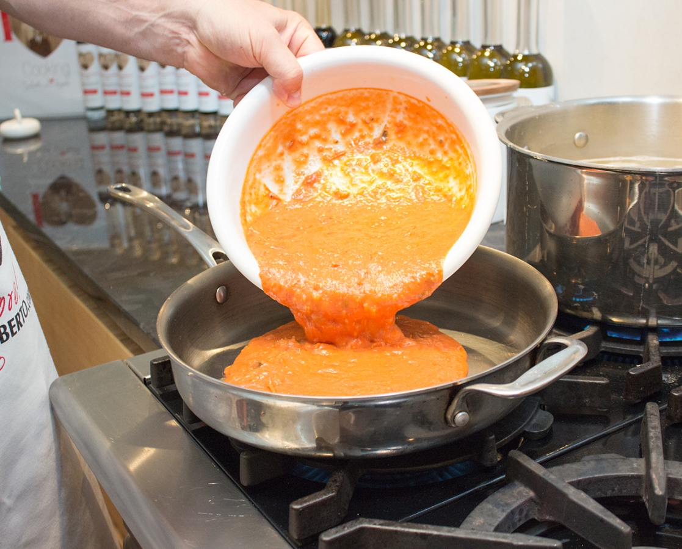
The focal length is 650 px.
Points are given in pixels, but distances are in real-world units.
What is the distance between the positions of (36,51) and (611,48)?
6.82 ft

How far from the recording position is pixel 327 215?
2.53ft

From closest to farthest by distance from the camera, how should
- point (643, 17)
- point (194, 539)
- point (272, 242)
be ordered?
point (194, 539) → point (272, 242) → point (643, 17)

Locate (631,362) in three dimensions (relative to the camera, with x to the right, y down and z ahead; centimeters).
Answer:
(33, 10, 73)

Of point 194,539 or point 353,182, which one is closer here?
point 194,539

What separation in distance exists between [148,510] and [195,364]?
0.24 metres

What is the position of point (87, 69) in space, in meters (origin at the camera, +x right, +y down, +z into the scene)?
(-0.87, -0.70, 2.22)

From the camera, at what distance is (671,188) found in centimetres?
64

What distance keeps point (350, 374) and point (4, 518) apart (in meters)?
0.45

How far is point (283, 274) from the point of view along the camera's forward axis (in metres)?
0.69

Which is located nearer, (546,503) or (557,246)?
(546,503)

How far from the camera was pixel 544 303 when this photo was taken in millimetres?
666

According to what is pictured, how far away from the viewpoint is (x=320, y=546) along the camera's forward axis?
1.49 ft

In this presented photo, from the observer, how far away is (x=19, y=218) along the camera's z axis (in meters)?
1.42

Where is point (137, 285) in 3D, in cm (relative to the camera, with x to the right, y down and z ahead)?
(-32, 2, 103)

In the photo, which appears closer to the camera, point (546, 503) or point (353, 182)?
point (546, 503)

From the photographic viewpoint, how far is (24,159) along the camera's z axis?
6.20ft

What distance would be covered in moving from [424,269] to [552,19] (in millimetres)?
781

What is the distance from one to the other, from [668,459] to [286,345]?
39cm

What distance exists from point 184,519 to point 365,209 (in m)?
0.41

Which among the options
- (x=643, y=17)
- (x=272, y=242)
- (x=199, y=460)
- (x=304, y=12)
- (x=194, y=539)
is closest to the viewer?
(x=194, y=539)

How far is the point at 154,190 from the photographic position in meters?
1.52

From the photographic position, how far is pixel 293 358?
69cm
